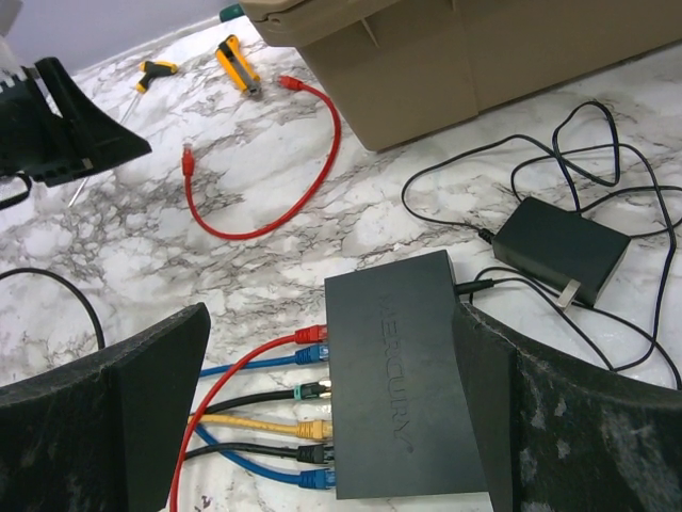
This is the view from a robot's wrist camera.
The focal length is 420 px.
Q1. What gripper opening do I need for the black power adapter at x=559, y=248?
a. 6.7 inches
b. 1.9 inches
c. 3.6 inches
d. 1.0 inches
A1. b

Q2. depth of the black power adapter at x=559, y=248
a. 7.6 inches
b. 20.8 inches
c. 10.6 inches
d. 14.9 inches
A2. c

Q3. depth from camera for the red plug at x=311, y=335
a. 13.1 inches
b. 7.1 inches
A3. a

